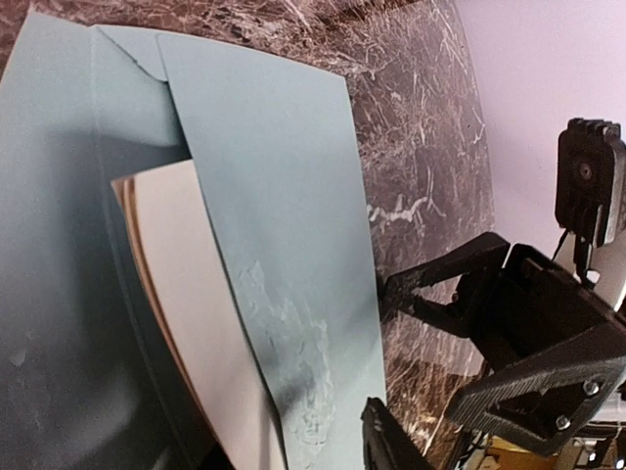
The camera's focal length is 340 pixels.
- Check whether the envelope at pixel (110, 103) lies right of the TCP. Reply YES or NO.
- NO
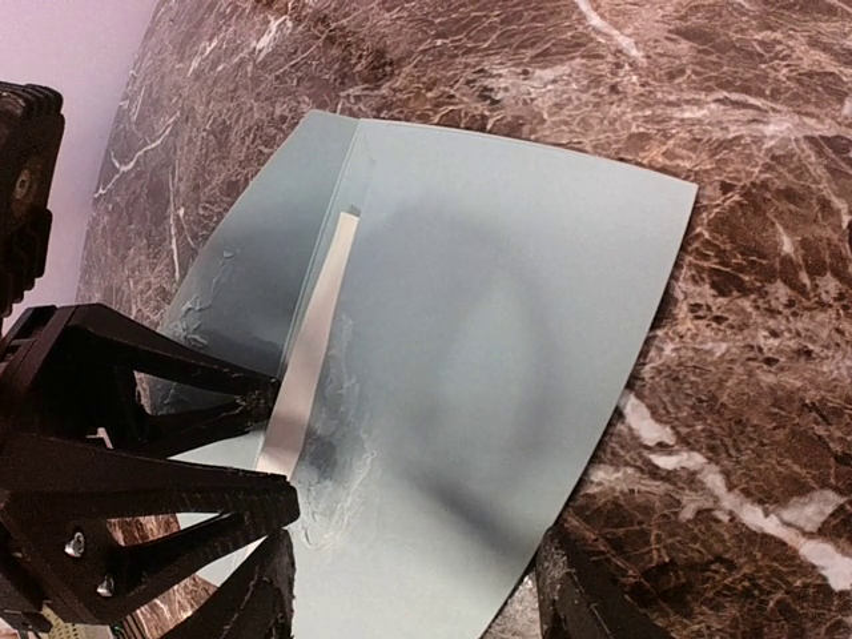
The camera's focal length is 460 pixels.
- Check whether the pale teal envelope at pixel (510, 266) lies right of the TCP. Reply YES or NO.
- YES
